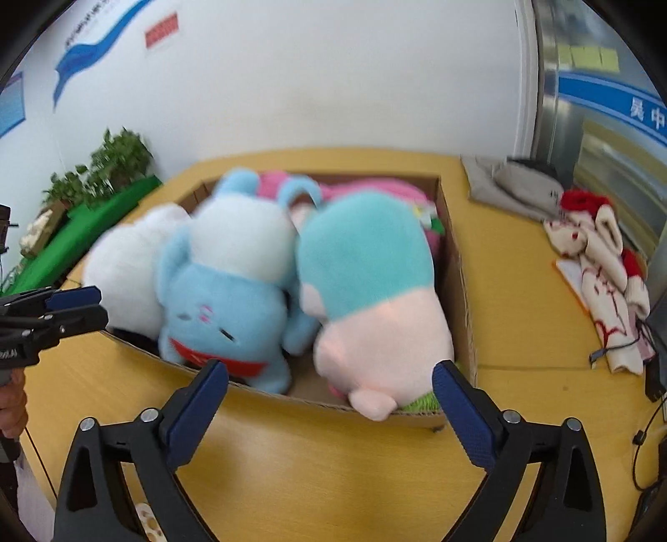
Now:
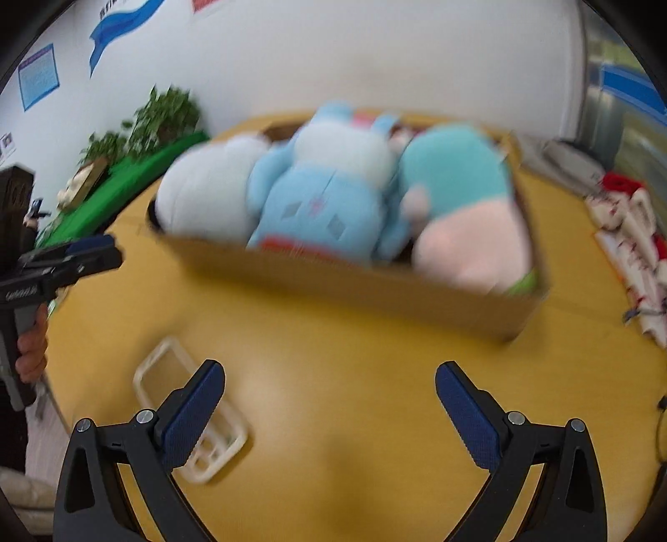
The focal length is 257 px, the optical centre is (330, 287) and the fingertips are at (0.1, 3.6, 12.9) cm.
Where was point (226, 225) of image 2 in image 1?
[142, 316]
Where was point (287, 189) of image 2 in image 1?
[181, 287]
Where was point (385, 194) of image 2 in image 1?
[282, 287]
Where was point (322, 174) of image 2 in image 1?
[212, 274]
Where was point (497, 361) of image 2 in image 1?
[426, 446]
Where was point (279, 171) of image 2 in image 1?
[181, 261]
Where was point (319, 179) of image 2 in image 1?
[209, 279]
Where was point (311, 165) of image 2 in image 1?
[203, 261]
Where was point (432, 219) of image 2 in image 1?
[328, 323]
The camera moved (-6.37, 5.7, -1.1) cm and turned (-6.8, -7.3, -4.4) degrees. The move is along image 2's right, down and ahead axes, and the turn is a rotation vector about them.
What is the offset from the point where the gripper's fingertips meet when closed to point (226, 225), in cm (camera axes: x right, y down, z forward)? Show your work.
Match in image 1: (142, 316)
Lens distortion: too large to triangulate
Estimated depth ≈ 27.9 cm
Right of the camera ≈ -12.3 cm
Down from the camera ≈ -7.3 cm
Offset = (right, down, depth) − fingertips = (-12.3, -7.3, 27.9) − (0.1, 3.6, 12.9) = (-12.4, -10.9, 15.0) cm
Between the fingers? no
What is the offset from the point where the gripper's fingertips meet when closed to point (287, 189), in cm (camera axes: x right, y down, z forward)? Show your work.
Match in image 1: (181, 287)
Lens distortion: too large to triangulate
Estimated depth ≈ 23.4 cm
Right of the camera ≈ -4.2 cm
Down from the camera ≈ -9.6 cm
Offset = (right, down, depth) − fingertips = (-4.2, -9.6, 23.4) − (0.1, 3.6, 12.9) = (-4.3, -13.2, 10.5) cm
Between the fingers? no
